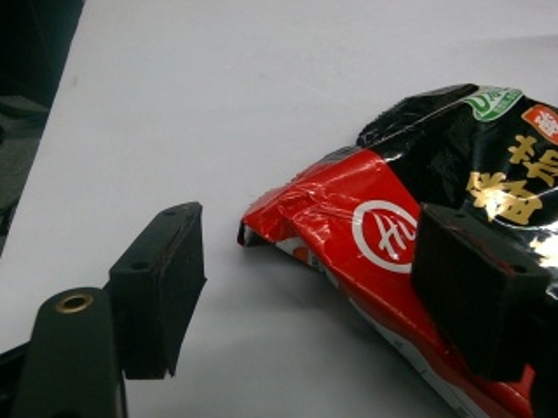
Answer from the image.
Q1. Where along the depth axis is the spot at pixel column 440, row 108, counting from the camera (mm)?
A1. 161 millimeters

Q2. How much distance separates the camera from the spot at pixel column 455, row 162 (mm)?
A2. 140 millimeters

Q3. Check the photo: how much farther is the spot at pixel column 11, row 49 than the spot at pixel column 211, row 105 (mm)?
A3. 846 millimeters

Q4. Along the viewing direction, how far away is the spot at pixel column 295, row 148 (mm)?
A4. 184 millimeters

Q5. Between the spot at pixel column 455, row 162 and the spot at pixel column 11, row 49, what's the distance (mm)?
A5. 1305 millimeters

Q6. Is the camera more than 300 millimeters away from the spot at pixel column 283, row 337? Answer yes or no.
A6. no

